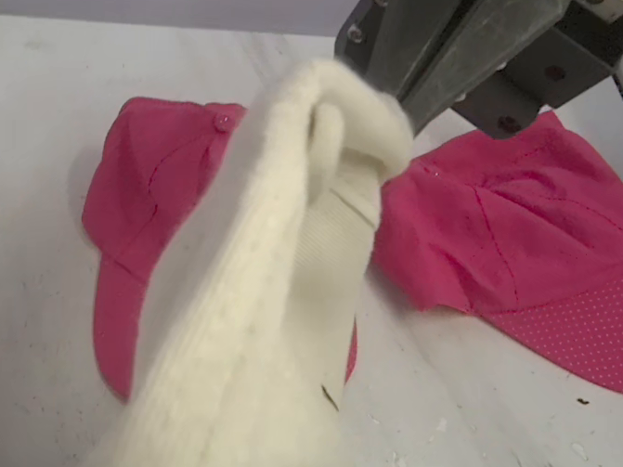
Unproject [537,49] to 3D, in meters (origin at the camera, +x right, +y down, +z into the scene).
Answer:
(0.070, -0.057, 0.224)

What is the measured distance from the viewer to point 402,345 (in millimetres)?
446

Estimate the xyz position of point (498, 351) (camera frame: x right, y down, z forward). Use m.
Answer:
(0.114, 0.070, 0.453)

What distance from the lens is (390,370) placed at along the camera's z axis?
432 millimetres

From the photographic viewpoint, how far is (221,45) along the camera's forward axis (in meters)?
0.66

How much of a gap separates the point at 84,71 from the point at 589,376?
1.618 feet

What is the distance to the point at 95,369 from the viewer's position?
1.314 ft

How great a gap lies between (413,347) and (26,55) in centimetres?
47.8

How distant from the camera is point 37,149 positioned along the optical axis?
0.53 metres

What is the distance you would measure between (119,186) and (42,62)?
9.63 inches

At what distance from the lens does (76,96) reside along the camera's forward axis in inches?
22.82

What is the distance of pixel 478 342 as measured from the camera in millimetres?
456

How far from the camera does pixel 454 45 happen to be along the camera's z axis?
18.9 centimetres

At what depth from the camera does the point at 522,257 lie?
1.524ft

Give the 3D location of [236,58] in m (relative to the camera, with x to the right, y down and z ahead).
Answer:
(-0.082, -0.173, 0.647)
